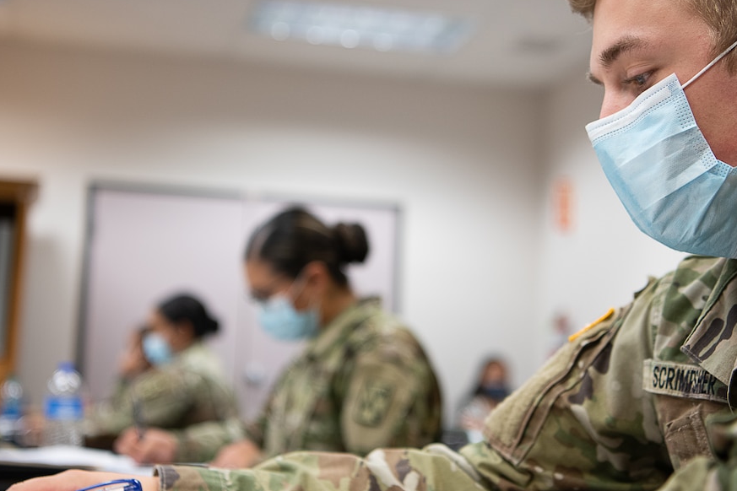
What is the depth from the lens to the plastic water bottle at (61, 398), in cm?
280.5
